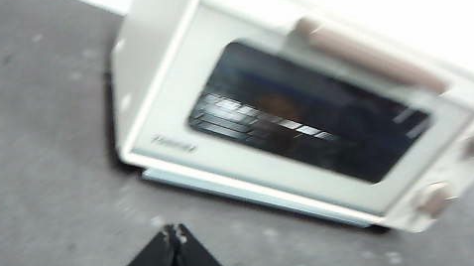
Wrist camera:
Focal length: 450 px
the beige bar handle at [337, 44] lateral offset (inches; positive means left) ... -5
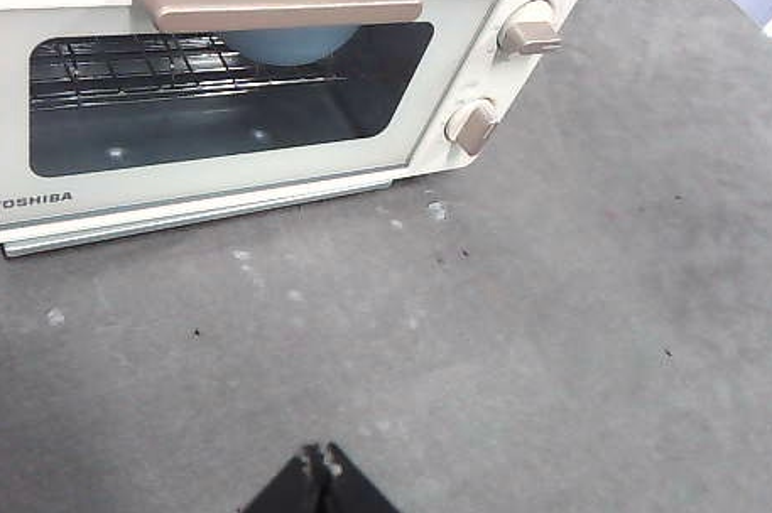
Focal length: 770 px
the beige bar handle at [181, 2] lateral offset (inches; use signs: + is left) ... 2
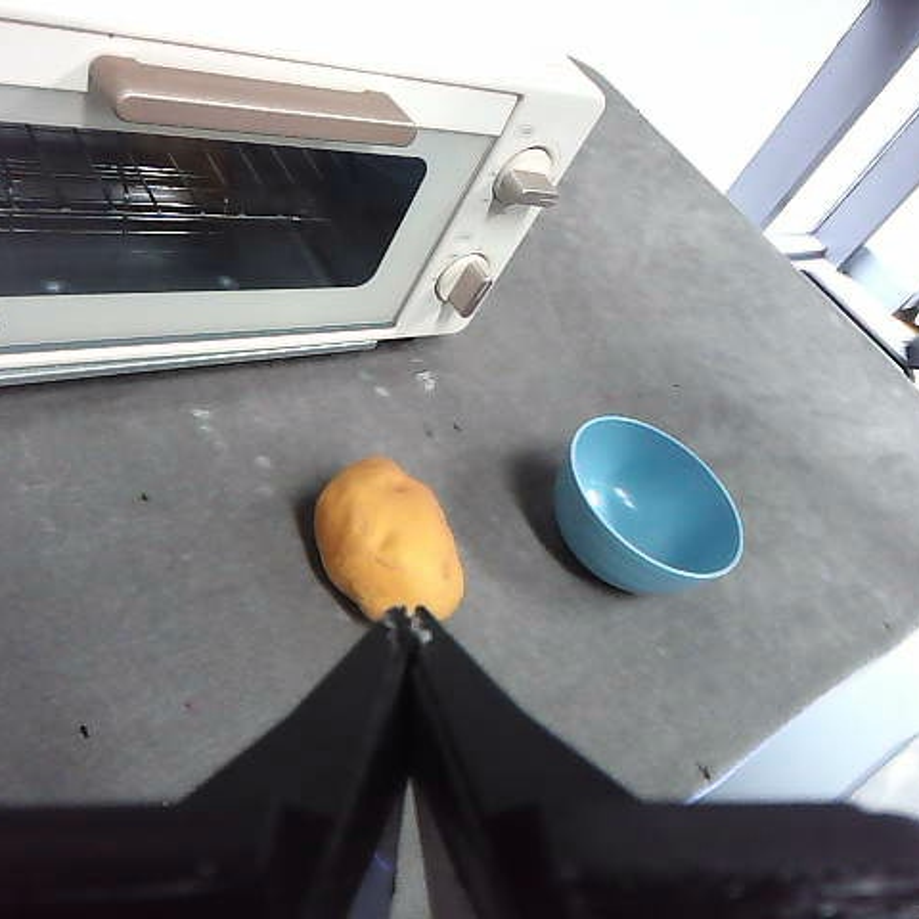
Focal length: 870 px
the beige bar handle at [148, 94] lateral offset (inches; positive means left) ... 4
